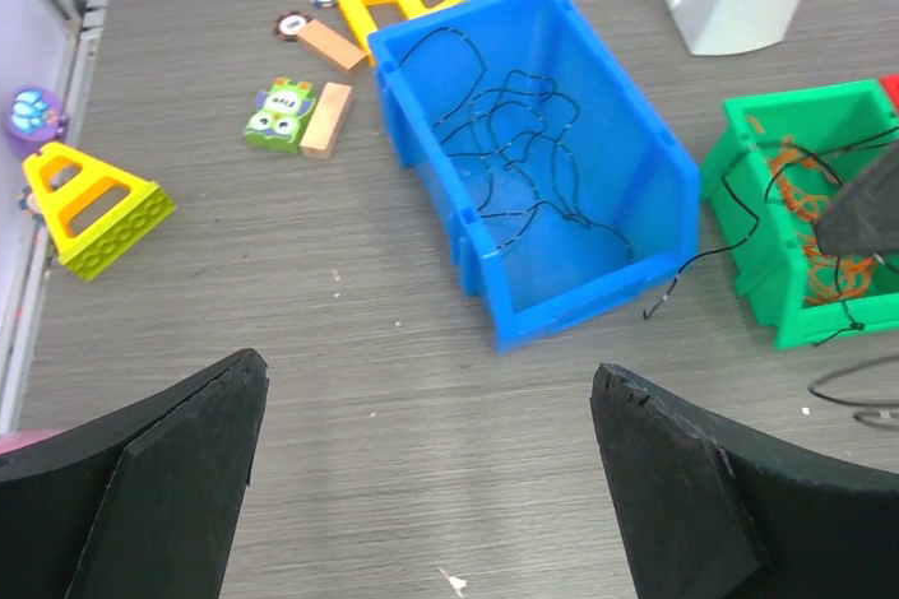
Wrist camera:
The direction the green owl block at 276,126 must move sideways to be horizontally centred in the image is right.
The horizontal direction the blue bin at 528,130 must move in the image to reach the wooden block at 333,107 is left.
